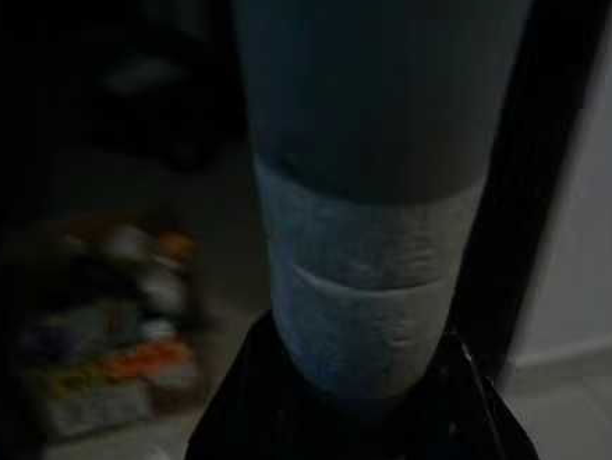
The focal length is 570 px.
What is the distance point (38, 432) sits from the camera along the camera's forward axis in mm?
956

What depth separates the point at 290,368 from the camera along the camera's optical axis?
7.3 cm

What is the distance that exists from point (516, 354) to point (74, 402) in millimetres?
773

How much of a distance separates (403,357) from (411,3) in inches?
1.55

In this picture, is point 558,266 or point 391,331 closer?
point 391,331

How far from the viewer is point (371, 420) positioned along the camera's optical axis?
0.07m

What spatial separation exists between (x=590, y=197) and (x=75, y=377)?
0.87 metres

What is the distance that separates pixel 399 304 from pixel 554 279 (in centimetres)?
93.7

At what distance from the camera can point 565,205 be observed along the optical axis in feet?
2.78

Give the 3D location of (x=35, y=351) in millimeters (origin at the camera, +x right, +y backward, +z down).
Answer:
(-461, -950, 208)

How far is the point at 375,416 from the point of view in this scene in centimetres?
7.4

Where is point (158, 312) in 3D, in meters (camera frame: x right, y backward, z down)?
(-0.285, -1.077, 0.159)

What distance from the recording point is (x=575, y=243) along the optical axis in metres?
0.88

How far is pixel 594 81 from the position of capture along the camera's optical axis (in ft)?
2.52

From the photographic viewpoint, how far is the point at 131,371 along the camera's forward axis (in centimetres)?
95.7

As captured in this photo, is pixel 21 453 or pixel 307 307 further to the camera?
pixel 21 453

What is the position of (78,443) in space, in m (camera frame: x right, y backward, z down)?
(-0.414, -1.005, 0.389)

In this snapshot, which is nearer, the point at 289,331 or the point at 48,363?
the point at 289,331

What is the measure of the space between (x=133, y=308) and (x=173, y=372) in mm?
151

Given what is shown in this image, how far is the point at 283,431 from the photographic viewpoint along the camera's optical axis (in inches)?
2.61
